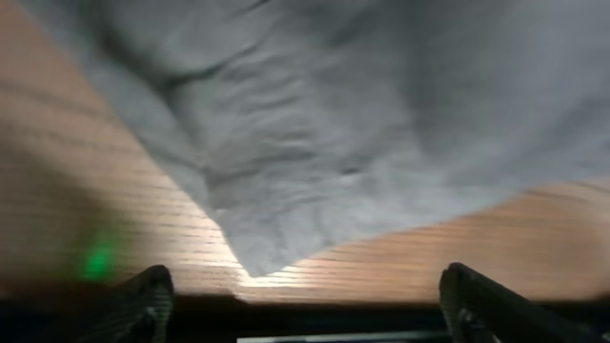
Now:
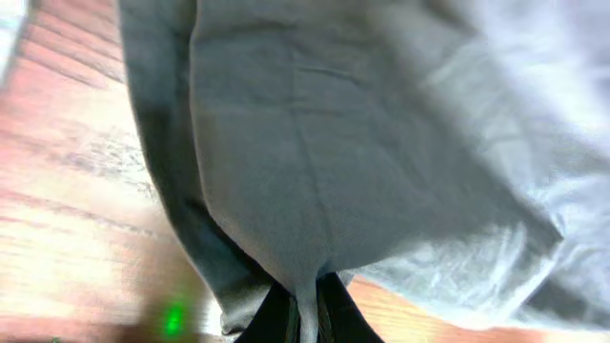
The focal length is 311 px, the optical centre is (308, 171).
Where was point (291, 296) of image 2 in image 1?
on the gripper
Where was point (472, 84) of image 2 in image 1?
out of view
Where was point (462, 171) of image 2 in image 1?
out of view
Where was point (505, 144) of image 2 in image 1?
out of view
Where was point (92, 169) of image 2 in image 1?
out of view
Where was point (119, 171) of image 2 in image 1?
out of view
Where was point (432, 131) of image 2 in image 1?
out of view
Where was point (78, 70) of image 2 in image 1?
out of view
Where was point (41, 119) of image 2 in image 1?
out of view
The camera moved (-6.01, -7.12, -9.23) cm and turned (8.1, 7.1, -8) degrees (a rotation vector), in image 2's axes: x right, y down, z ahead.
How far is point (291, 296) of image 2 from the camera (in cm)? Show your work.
Match in image 1: it moves with the camera, so can't triangulate
Estimated depth ≈ 7.2 cm
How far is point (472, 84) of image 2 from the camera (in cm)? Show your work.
Match in image 1: out of view, so can't triangulate
Estimated depth ≈ 17.3 cm
